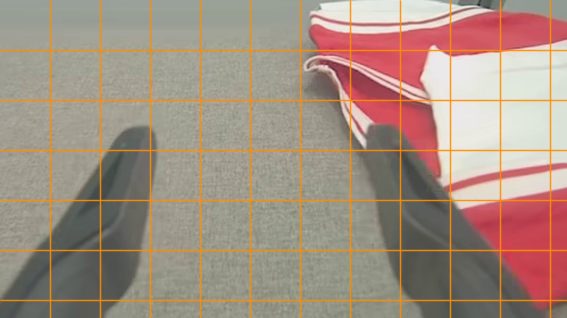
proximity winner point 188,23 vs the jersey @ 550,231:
the jersey @ 550,231
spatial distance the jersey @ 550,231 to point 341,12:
0.22m
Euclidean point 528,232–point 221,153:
0.14m
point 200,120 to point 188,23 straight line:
0.42m
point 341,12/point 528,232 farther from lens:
point 341,12
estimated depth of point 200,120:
0.29m
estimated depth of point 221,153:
0.27m
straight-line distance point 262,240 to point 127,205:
0.15m
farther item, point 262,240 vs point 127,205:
point 262,240
